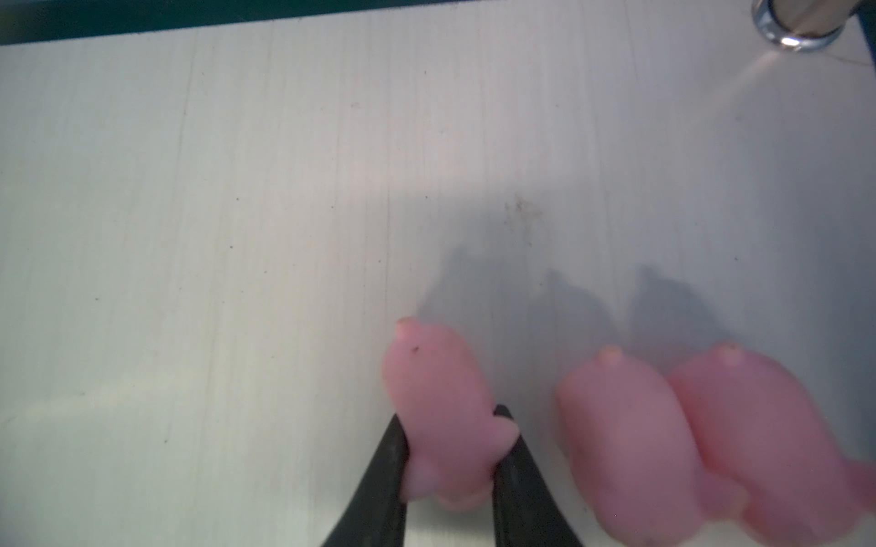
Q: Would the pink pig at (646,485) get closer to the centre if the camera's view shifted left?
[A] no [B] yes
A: A
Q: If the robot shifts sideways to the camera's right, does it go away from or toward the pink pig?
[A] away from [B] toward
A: B
